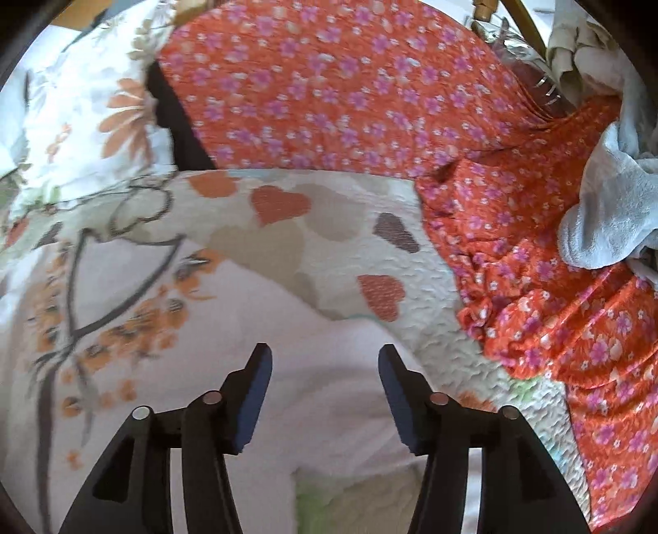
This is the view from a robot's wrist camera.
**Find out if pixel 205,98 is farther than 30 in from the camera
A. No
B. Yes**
A

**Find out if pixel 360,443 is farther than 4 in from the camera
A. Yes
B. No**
A

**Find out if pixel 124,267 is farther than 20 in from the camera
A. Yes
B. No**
B

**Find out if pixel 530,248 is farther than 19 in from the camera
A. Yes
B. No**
B

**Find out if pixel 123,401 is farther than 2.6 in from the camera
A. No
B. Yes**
B

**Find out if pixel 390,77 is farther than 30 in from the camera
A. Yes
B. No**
B

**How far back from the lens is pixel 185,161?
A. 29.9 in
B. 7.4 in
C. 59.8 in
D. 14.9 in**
D

